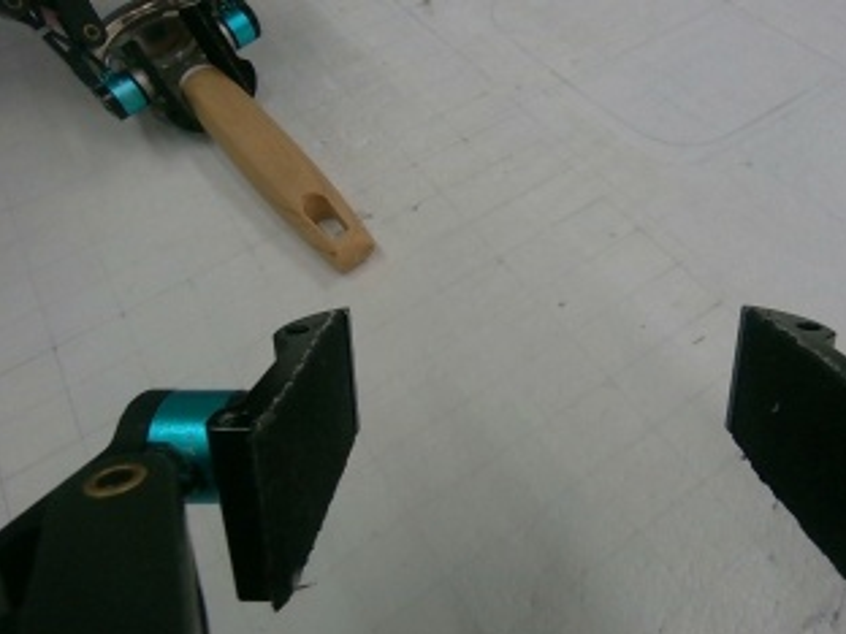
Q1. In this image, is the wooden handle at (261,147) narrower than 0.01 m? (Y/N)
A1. N

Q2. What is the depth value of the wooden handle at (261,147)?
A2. 21.9 cm

